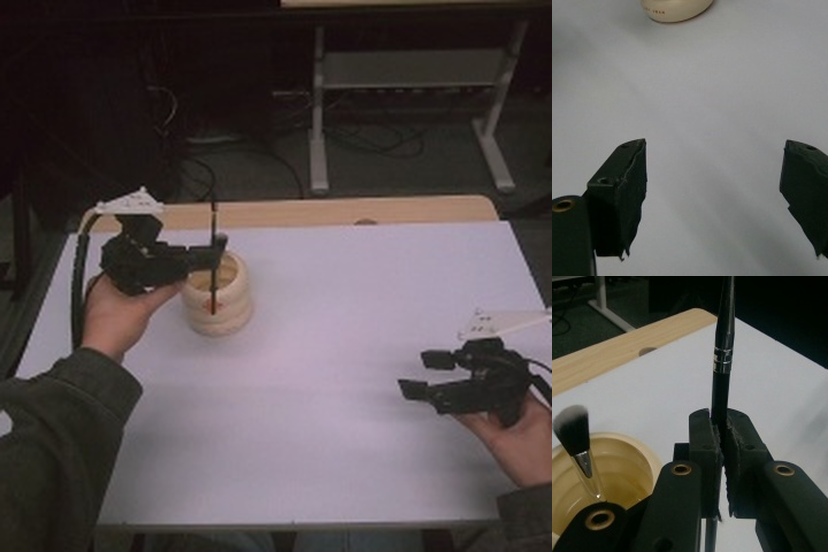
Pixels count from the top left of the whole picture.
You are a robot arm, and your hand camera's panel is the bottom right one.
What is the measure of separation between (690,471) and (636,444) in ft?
0.461

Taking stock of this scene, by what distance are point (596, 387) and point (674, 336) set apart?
237 millimetres

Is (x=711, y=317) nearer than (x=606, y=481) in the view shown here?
No

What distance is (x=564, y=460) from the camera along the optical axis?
0.206m

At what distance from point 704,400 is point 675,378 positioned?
0.064 meters

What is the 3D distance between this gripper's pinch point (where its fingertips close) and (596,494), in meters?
0.131

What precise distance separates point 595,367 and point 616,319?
147.8cm

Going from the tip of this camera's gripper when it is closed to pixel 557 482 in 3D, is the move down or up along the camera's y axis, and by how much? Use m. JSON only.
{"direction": "down", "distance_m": 0.051}

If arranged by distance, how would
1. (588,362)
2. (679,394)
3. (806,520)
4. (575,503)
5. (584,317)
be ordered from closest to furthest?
(806,520) → (575,503) → (679,394) → (588,362) → (584,317)

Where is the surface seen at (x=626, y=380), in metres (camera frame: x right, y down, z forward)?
(-0.101, -0.054, 0.397)

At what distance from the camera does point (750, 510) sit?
0.080 m

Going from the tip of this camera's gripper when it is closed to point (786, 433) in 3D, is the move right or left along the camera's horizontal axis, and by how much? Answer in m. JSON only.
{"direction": "right", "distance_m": 0.136}

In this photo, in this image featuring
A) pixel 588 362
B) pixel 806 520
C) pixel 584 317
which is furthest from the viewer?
pixel 584 317

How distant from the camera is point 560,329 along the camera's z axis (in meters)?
1.606

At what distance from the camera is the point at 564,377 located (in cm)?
40.4

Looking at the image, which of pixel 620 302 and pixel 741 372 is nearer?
pixel 741 372

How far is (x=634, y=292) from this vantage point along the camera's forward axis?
2127 millimetres

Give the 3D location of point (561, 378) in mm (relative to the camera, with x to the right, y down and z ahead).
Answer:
(-206, -56, 403)

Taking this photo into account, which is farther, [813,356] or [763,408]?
[813,356]

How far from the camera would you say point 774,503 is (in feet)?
0.204

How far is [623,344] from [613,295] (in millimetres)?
1830

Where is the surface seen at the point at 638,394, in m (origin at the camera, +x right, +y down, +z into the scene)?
(-0.077, -0.029, 0.380)

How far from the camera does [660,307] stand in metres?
1.610

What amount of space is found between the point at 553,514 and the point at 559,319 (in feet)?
5.887

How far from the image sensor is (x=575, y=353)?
17.68 inches

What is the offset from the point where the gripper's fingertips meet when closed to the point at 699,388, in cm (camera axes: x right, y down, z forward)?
(0.5, -5.0, 30.1)

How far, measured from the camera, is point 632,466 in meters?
0.234
